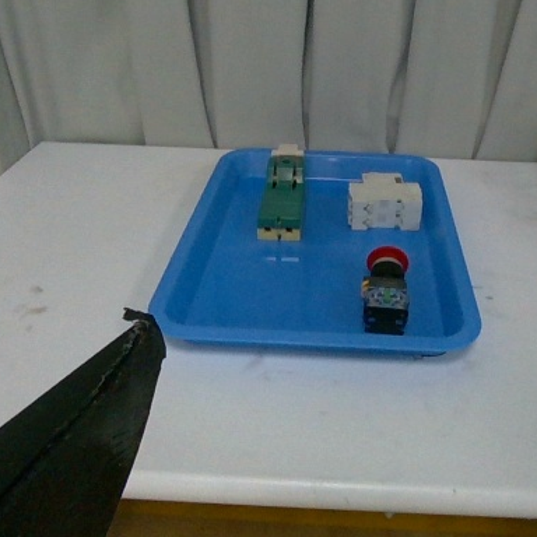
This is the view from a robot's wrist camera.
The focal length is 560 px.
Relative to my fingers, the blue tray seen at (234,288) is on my left.
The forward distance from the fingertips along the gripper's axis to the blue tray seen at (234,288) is 13.0 in.
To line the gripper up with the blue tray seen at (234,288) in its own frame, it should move 3.7 in to the left and 9.8 in down.
